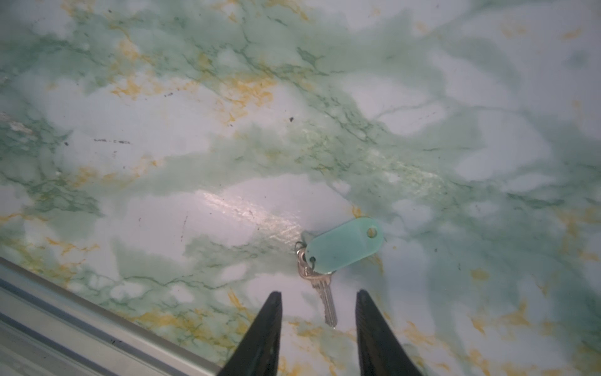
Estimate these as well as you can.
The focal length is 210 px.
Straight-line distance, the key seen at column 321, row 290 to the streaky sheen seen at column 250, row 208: 2.6 inches.
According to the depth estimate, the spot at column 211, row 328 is 5.9 inches from the camera.
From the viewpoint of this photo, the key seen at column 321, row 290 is 5.3 inches away.
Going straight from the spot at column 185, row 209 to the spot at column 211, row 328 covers 3.2 inches.
